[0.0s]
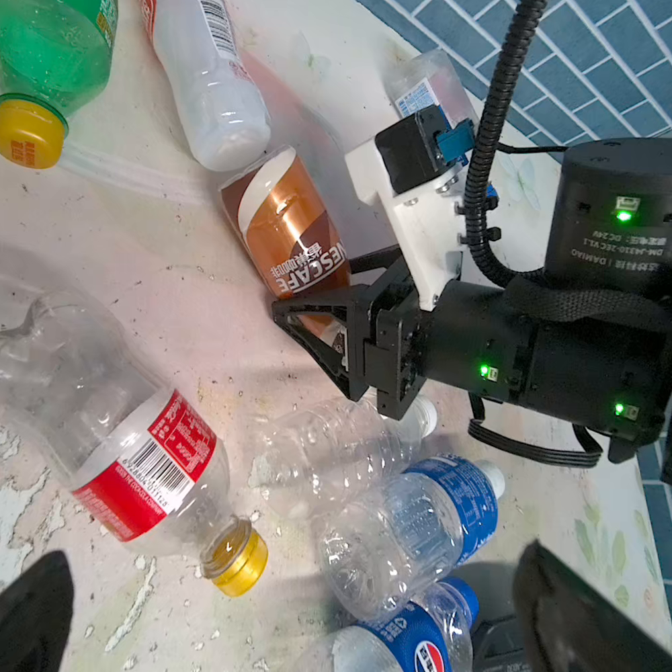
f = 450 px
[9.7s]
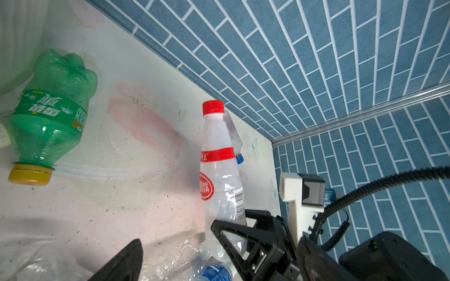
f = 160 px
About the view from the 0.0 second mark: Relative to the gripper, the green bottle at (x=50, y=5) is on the left.
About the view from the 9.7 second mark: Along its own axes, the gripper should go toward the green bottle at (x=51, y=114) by 18.6 centimeters to the left and 4.6 centimeters up.
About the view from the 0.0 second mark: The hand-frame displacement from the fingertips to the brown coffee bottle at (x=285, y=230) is 0.1 centimeters to the left, 0.5 centimeters up and 19.6 centimeters forward.
